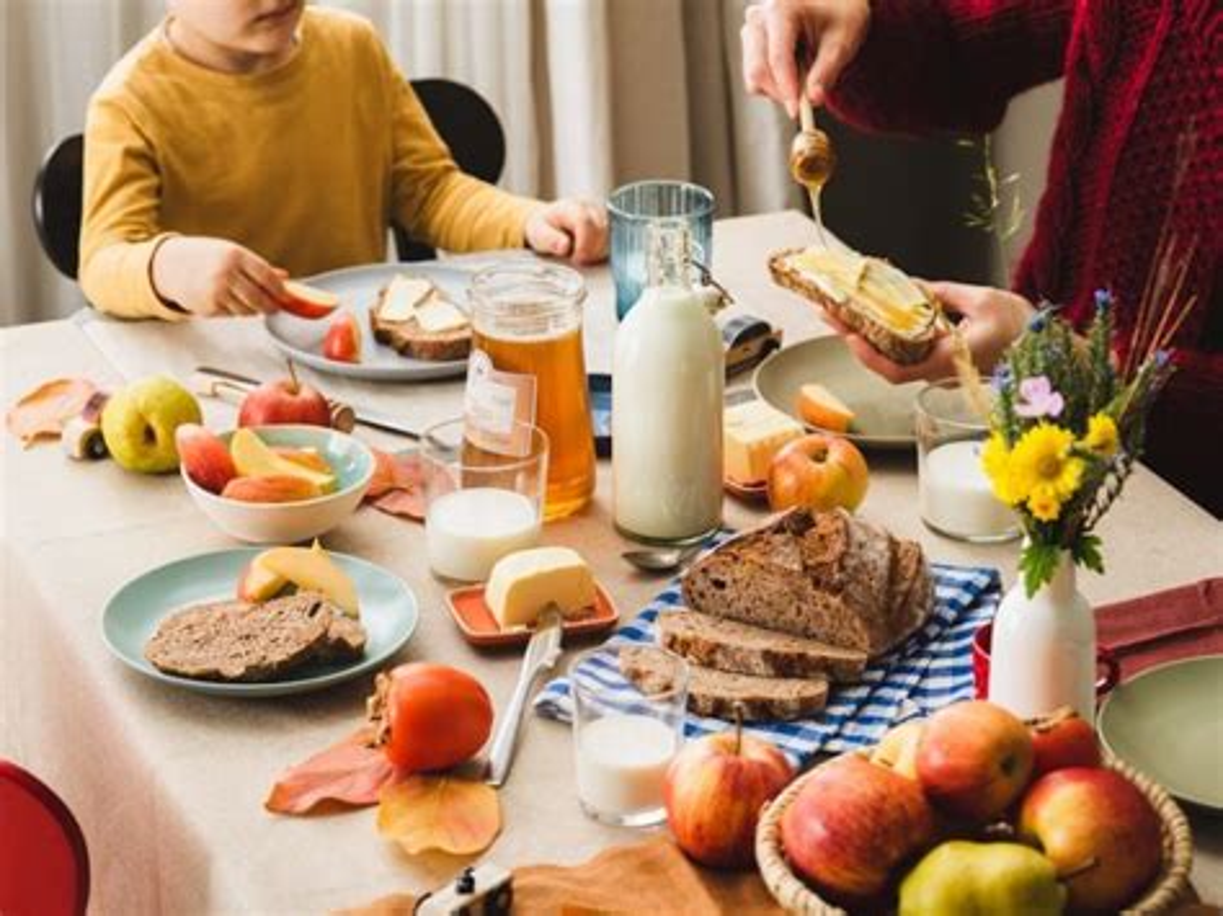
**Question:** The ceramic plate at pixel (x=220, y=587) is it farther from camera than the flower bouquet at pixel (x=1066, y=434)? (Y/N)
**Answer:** Y.

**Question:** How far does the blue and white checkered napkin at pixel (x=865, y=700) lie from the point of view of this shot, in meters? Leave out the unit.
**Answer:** 2.129

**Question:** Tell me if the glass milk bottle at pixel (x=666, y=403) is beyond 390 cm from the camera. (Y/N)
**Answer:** N.

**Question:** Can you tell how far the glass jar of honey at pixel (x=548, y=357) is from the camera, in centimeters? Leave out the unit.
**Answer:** 238.3

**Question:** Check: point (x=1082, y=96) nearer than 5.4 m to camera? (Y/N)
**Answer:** Y.

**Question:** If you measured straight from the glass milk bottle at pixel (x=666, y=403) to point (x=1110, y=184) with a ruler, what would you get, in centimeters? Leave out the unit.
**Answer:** 51.7

